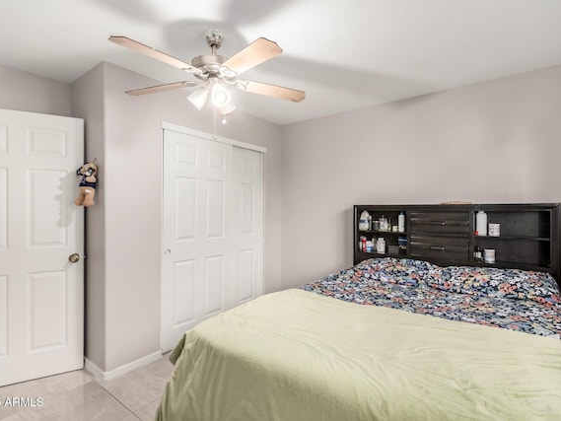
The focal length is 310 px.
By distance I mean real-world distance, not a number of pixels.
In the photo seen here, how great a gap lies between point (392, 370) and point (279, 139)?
11.1 ft

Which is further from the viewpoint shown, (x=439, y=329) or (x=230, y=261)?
(x=230, y=261)

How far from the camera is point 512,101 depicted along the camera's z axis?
8.37ft

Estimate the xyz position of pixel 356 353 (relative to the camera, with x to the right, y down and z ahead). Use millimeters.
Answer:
(317, 596, 1269)

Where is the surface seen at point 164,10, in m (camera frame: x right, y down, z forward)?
(-0.67, -1.16, 1.79)

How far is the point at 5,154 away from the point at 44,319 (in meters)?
1.29

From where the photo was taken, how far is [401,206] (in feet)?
9.69

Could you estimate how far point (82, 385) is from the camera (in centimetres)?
234

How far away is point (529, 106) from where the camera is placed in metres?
2.48

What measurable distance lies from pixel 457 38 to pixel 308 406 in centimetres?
235

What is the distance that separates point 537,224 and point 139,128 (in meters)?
3.41

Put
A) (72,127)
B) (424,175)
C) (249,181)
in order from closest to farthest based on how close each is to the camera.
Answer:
(72,127) → (424,175) → (249,181)

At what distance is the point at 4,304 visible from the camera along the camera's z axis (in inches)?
91.1

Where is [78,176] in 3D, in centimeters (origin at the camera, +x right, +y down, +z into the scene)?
(-161, -27, 249)

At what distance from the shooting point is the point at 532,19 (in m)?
1.81

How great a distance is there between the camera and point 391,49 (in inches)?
86.0

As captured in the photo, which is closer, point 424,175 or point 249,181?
point 424,175

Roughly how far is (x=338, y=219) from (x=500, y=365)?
2.50m

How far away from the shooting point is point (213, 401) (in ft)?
4.60

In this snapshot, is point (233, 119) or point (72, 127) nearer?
point (72, 127)

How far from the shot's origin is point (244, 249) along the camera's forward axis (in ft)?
12.1

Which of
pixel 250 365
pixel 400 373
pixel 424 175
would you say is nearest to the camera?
pixel 400 373

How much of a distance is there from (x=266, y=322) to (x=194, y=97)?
1480mm
